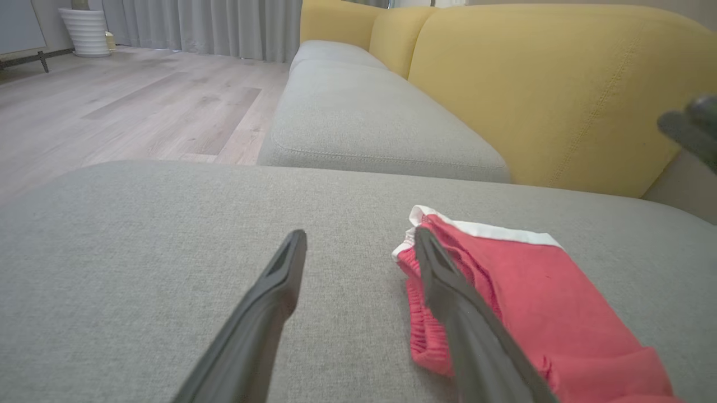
Camera distance of the spot at (x=220, y=76), in mm? Leave out the unit. 2276
Which sits in front relative to the camera, the spot at (x=145, y=266) or the spot at (x=336, y=198)? spot at (x=145, y=266)
Which is closer to where the photo was taken from, the spot at (x=242, y=22) or the spot at (x=352, y=14)? spot at (x=352, y=14)
Find the real distance, not the image one, between the spot at (x=94, y=357) and the spot at (x=145, y=266). [mm] Leave out the unit. 69
Checking: how far is the spot at (x=352, y=14) from the spot at (x=220, y=76), in mm? Leave out the unit. 1229
What's the depth of the spot at (x=153, y=358) in this frame, in mm? Leave out the unit. 150
Distance of the spot at (x=94, y=357) from the lens, in mm? Leave out the unit. 146
